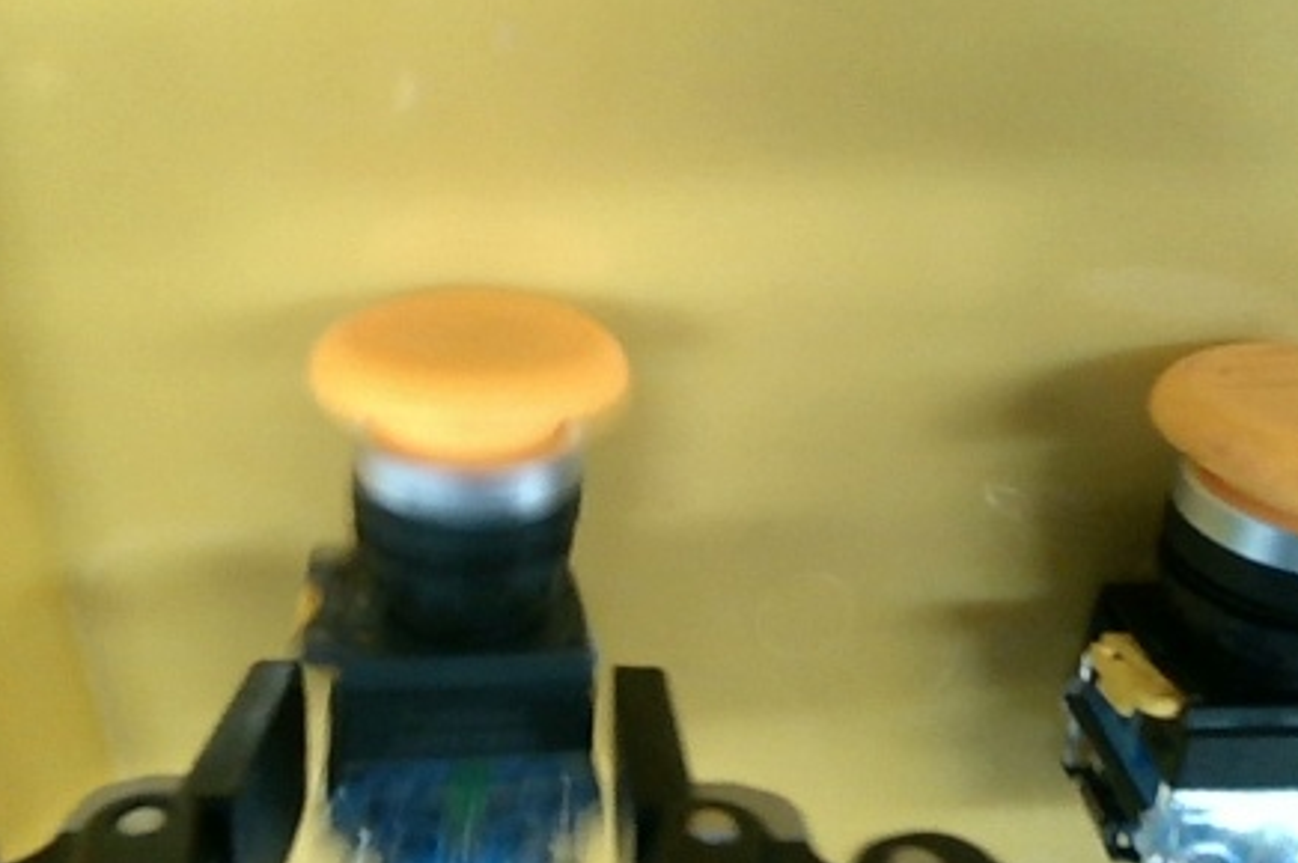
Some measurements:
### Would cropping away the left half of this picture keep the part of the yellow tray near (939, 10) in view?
yes

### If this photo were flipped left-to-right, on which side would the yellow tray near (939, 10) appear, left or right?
left

